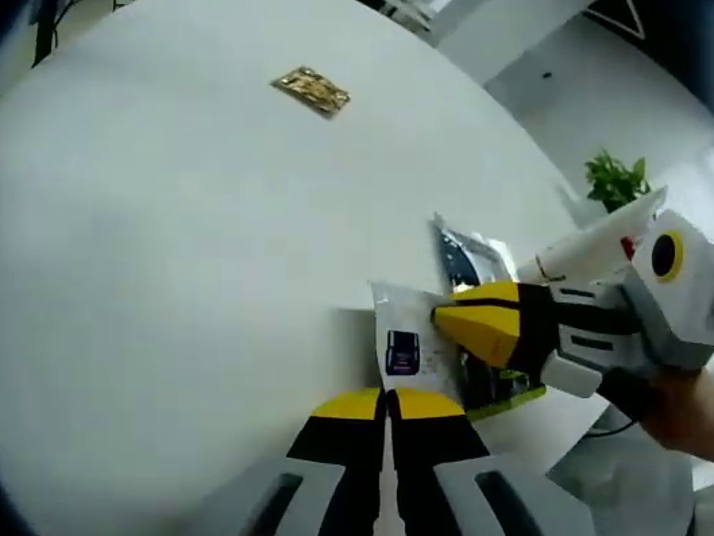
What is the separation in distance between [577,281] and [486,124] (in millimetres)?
448

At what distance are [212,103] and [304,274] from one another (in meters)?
0.14

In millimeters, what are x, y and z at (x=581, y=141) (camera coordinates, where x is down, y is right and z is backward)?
(-1173, 2019, -1817)

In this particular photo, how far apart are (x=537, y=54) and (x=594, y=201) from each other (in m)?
2.88

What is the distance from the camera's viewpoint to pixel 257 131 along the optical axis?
0.16 m

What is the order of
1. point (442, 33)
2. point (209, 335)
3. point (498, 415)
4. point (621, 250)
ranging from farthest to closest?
1. point (442, 33)
2. point (621, 250)
3. point (498, 415)
4. point (209, 335)

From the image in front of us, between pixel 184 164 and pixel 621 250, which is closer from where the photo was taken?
pixel 184 164

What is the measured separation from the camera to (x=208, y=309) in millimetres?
106

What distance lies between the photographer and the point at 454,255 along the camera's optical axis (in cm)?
21.0

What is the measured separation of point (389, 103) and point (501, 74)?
3511 millimetres

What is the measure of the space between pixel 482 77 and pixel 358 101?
290.0 centimetres

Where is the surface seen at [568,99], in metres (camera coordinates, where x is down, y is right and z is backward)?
(-1.689, 2.054, -1.866)

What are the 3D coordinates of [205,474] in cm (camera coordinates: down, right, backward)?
(7.7, -5.9, -7.5)

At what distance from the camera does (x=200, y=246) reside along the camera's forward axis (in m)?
0.12

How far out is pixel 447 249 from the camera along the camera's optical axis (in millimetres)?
210

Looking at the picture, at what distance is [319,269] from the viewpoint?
0.14 m

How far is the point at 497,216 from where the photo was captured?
30.5cm

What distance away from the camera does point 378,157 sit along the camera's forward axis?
0.22 metres

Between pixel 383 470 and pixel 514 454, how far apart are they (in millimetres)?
124

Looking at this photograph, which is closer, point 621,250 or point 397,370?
point 397,370

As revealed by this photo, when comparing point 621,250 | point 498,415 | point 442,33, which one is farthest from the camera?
point 442,33

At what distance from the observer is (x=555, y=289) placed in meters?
0.14

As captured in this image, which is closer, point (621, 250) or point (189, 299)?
point (189, 299)
